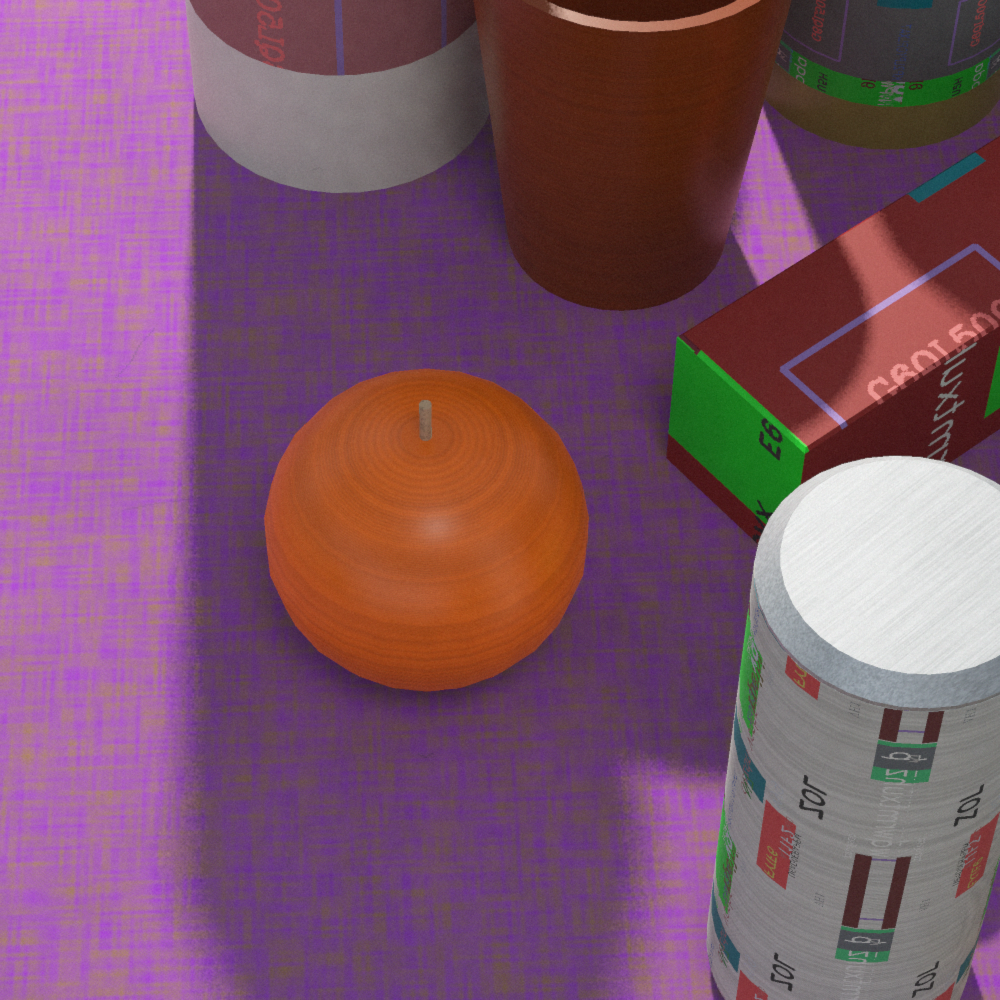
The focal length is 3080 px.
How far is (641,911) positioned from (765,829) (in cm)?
8.1

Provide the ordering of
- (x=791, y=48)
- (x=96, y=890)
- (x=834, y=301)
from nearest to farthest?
(x=96, y=890)
(x=834, y=301)
(x=791, y=48)

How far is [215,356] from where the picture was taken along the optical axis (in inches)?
28.36

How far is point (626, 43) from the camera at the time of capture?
0.647 metres

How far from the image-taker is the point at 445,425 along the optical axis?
62.8 cm

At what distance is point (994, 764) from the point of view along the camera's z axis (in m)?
0.529

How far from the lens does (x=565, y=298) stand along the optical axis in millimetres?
732

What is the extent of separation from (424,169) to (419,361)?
6.0cm

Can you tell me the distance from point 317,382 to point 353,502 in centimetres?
10.0

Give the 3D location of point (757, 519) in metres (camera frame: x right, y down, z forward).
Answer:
(0.057, 0.004, 0.682)

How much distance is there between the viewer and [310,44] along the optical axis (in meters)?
0.714

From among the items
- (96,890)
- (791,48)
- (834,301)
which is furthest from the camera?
(791,48)

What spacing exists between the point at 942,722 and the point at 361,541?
0.499 ft

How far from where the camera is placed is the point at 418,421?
0.628 metres

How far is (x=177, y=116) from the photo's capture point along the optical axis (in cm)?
76.8

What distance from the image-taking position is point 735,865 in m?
0.577

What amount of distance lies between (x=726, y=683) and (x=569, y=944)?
0.240ft

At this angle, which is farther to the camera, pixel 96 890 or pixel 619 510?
pixel 619 510

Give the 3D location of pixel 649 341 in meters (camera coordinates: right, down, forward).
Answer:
(0.035, -0.037, 0.725)

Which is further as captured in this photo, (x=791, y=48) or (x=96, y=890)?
(x=791, y=48)

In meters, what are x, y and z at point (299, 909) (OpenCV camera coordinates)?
(-0.041, 0.084, 0.630)

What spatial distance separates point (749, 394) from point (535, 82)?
0.271ft
